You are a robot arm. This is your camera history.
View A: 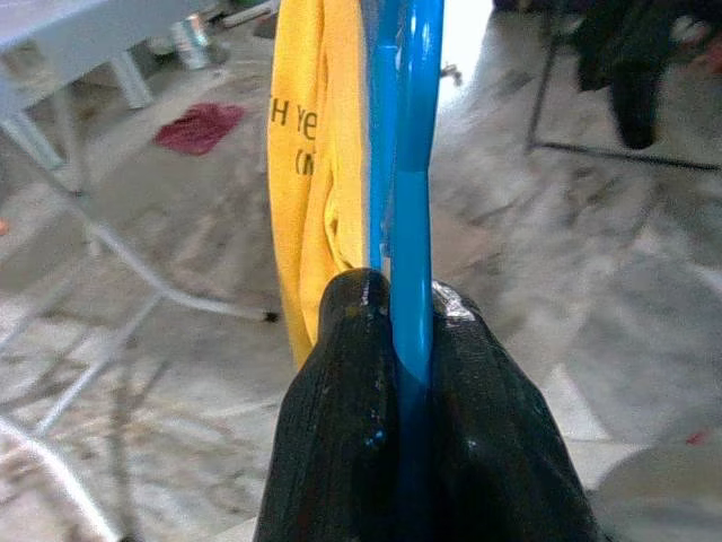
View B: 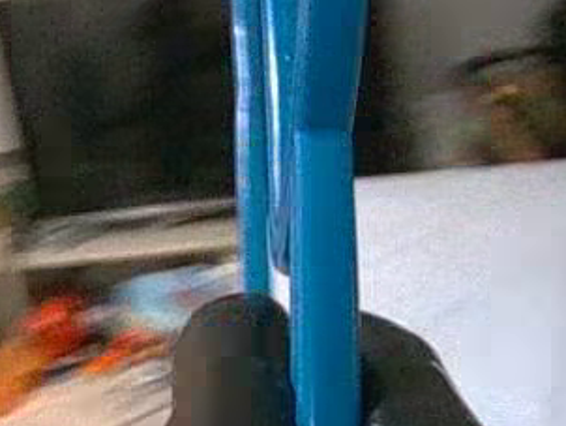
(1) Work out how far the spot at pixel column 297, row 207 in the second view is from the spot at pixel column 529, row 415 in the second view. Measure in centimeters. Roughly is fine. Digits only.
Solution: 33
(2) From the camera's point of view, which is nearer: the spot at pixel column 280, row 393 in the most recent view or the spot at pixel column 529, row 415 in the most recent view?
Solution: spot at pixel column 280, row 393 in the most recent view
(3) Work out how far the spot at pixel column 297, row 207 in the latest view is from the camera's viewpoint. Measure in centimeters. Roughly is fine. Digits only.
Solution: 7
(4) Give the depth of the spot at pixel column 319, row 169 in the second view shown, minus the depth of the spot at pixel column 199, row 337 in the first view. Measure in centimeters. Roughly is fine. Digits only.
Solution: -94
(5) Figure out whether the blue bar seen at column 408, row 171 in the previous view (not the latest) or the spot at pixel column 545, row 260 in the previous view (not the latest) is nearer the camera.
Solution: blue bar seen at column 408, row 171 in the previous view (not the latest)
